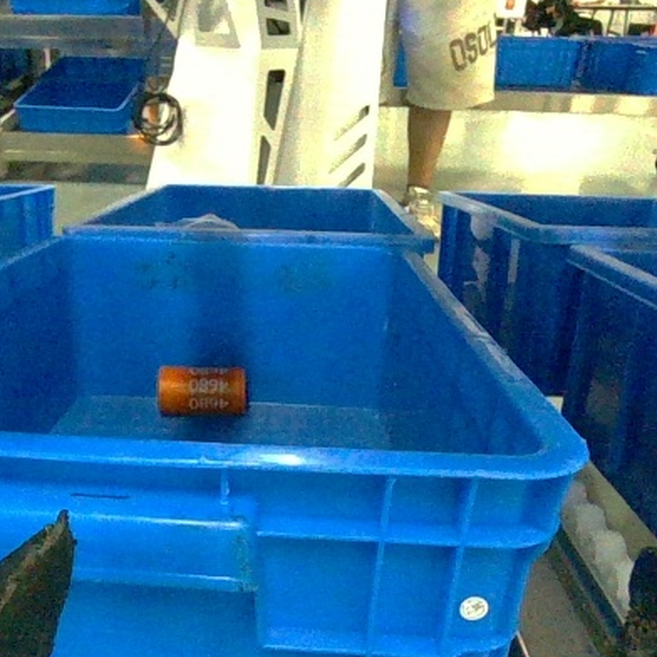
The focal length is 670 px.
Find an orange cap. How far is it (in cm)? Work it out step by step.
Location: (190, 391)
Edge pixels: (158, 391), (245, 391)
Span in the image = 245 − 158 = 87 px
Real span ≈ 7.7 cm
Depth = focal length × real span ÷ span in the image = 670 × 7.7 ÷ 87 = 59.3 cm
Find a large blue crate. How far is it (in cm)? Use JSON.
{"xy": [324, 550], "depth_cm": 22.8}
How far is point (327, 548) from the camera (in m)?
0.227
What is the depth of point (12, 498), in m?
0.219
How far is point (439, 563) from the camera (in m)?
0.229
